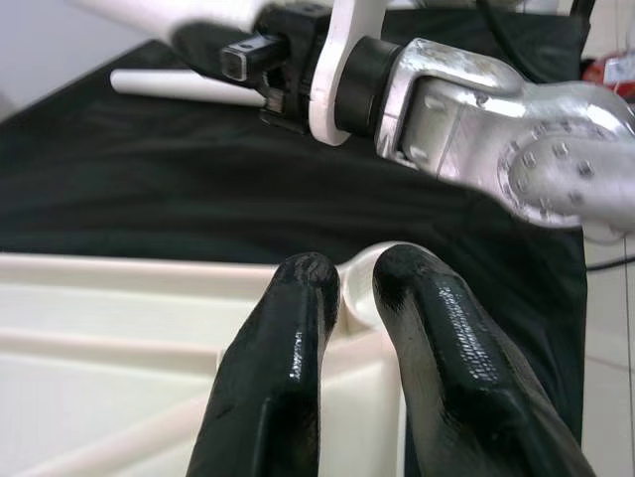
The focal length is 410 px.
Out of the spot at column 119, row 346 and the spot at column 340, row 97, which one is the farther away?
The spot at column 119, row 346 is farther.

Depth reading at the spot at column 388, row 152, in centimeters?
It's about 20.0cm away.

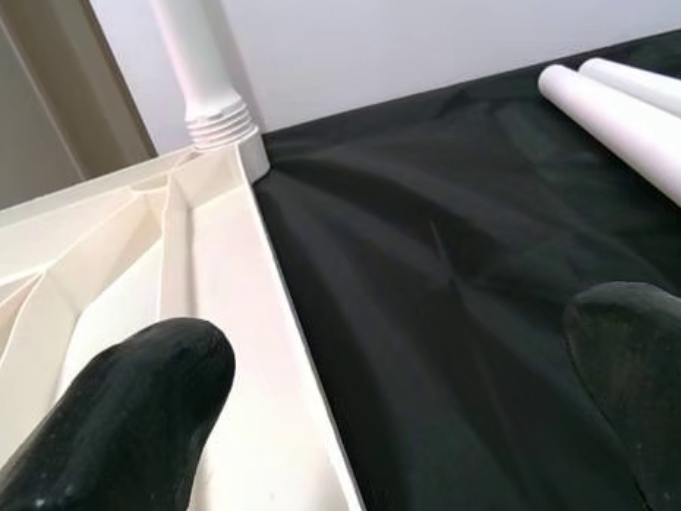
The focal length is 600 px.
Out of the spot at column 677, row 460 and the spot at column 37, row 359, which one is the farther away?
The spot at column 37, row 359 is farther.

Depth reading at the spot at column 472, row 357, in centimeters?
It's about 23.9cm away.

